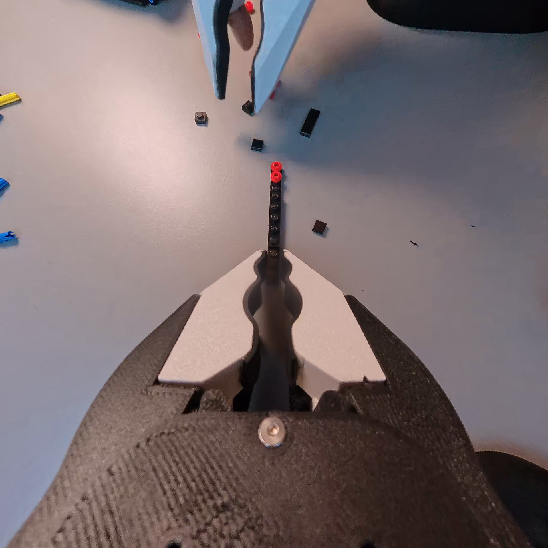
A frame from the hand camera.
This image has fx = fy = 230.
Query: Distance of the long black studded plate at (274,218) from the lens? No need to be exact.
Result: About 156 millimeters
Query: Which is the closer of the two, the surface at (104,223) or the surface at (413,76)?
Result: The surface at (104,223)
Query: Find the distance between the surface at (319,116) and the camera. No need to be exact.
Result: About 182 millimeters
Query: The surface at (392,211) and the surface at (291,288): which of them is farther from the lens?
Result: The surface at (392,211)
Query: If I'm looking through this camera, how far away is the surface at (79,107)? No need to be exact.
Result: About 180 millimeters
